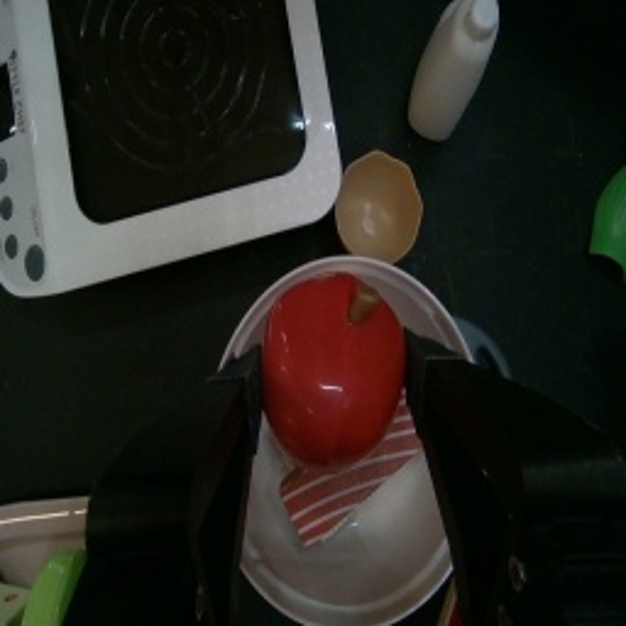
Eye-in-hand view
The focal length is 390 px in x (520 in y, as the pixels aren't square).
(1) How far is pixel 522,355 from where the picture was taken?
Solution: 0.215m
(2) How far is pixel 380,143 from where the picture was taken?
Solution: 0.220m
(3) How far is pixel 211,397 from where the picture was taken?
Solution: 0.102m
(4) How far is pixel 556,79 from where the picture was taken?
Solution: 0.228m
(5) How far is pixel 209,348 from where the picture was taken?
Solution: 0.207m
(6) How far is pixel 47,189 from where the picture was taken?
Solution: 0.188m
